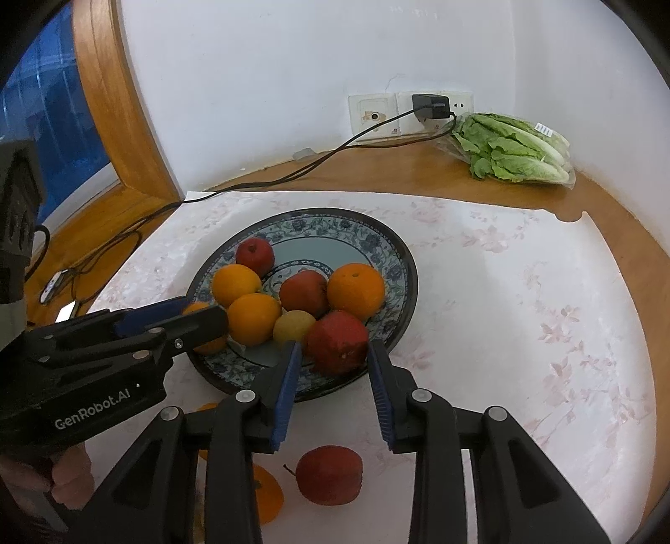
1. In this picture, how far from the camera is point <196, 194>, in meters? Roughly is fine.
0.37
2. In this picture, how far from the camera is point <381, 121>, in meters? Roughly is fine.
0.39
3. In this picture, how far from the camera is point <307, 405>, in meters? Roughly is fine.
0.14
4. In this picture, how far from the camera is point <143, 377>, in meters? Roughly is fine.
0.07
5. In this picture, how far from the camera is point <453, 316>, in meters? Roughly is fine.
0.16
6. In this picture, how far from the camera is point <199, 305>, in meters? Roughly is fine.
0.15
